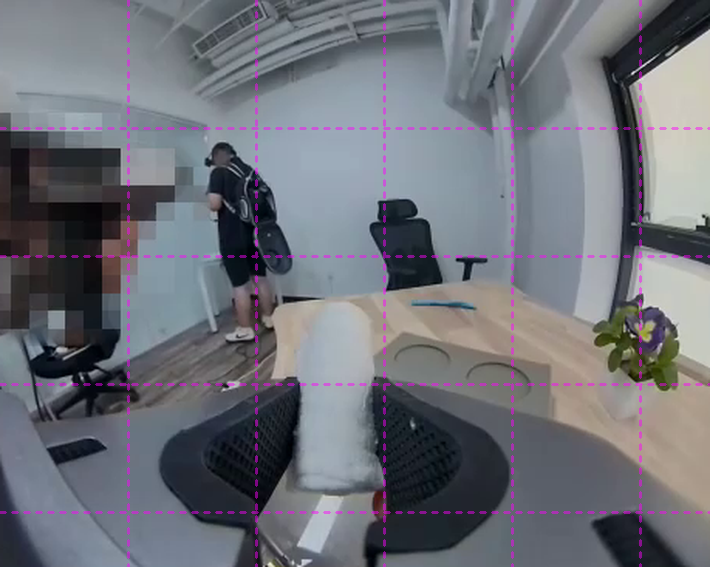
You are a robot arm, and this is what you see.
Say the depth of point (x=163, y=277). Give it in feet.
I'd estimate 6.2 feet.

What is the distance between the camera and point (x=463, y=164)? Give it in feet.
Around 5.9 feet.

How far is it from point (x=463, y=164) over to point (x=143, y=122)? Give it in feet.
10.2 feet

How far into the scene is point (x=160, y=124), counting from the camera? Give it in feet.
About 5.3 feet.

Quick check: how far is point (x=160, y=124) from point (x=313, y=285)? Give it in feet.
Just about 8.1 feet.

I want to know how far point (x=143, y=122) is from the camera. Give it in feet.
Its depth is about 4.8 feet.

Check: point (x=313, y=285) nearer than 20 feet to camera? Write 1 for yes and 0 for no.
1

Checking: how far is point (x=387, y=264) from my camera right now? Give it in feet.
Maybe 5.3 feet.

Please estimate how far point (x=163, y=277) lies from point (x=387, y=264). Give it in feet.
Straight line: 7.0 feet.

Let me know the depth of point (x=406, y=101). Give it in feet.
Depth: 5.8 feet.

